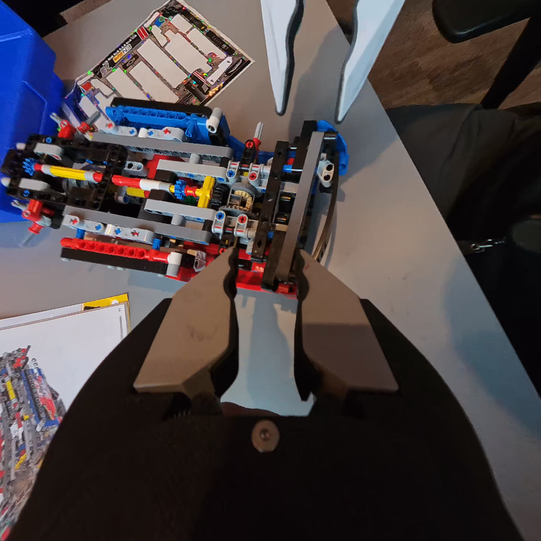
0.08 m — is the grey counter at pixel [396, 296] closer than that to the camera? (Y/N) N.
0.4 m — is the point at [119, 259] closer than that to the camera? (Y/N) Y.
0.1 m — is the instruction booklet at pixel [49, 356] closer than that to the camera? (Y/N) N.
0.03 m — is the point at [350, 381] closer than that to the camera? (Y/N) N.
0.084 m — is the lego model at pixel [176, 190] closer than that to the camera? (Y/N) N.
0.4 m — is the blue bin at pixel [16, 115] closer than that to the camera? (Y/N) Y.
